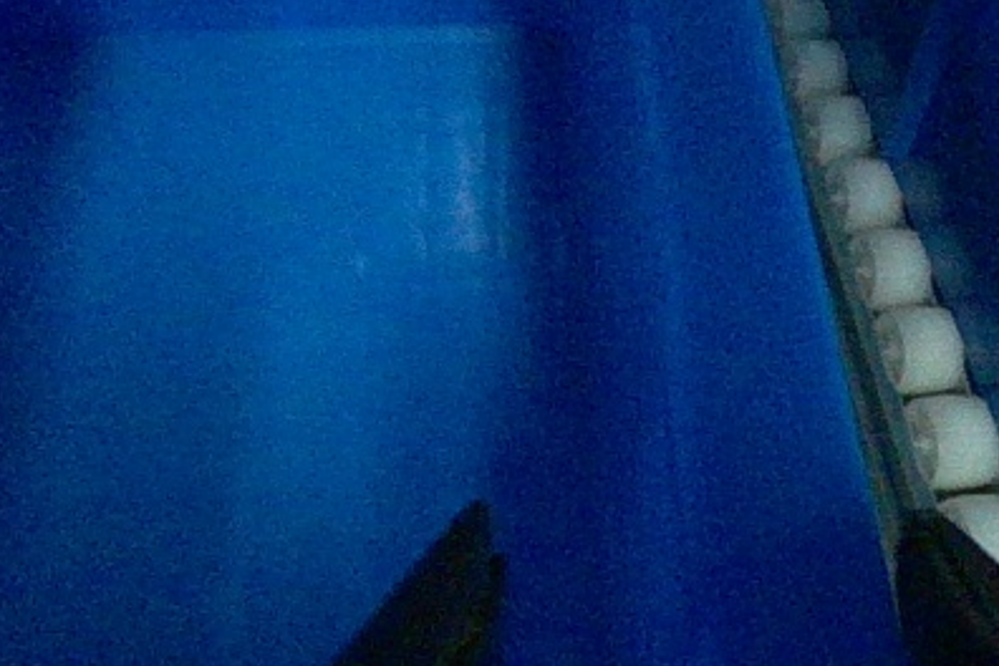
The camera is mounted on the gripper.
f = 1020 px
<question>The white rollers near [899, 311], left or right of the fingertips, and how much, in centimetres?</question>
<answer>8.4 cm to the right</answer>
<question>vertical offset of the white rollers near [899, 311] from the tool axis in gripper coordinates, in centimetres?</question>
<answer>10.4 cm down</answer>
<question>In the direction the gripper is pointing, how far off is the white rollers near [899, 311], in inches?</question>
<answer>8.6 in</answer>
